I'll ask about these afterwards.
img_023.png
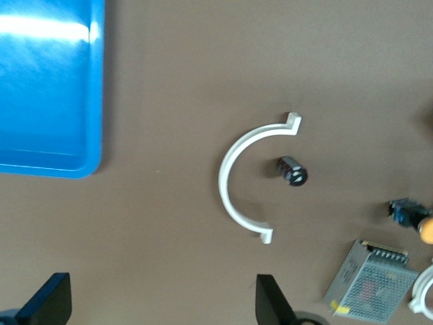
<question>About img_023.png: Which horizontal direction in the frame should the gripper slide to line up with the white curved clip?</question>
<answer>Right</answer>
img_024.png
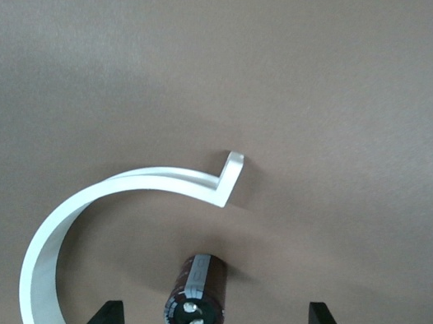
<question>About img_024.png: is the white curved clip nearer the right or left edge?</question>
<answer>Left</answer>
